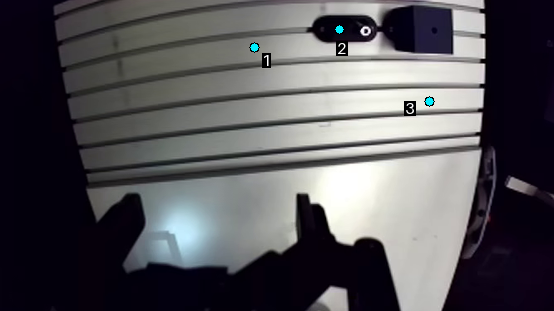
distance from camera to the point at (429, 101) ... 53.3 centimeters
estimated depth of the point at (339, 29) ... 46.3 centimeters
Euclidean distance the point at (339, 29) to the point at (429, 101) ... 21.8 centimeters
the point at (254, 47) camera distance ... 48.6 centimeters
